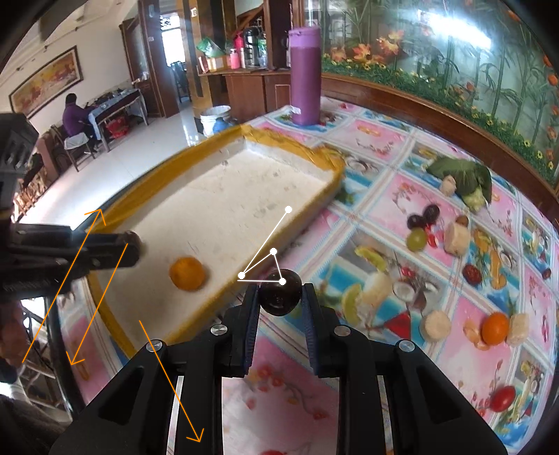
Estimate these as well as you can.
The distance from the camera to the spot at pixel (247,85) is 125.0cm.
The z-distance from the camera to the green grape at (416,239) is 19.1cm.
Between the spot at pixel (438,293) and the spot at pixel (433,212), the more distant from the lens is the spot at pixel (433,212).
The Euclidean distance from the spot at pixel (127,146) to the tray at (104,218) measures 320.1cm.
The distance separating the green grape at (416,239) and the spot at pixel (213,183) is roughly 26.3cm.
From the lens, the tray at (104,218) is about 20.3cm away.
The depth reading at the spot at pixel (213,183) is 28.5cm.
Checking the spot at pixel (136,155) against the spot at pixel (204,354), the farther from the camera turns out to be the spot at pixel (136,155).
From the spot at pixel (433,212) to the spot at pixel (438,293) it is 10.2cm.
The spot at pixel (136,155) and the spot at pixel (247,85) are 174.4cm apart.
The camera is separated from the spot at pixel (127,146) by 237.6cm.
